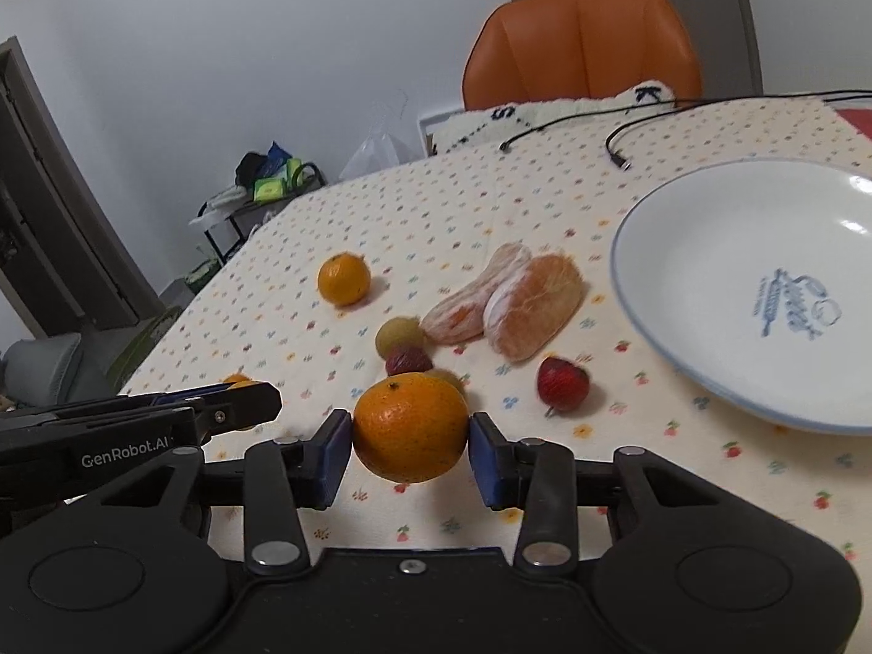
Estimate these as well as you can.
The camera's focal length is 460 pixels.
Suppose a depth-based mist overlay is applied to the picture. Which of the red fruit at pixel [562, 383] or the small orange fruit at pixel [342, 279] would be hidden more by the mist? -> the small orange fruit
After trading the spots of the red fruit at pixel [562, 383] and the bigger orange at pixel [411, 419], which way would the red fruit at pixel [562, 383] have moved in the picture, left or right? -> left
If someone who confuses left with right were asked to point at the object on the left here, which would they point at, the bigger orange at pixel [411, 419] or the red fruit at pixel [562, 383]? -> the red fruit
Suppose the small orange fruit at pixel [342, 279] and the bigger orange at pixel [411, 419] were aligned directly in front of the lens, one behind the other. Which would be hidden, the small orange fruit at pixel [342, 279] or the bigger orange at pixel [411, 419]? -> the small orange fruit
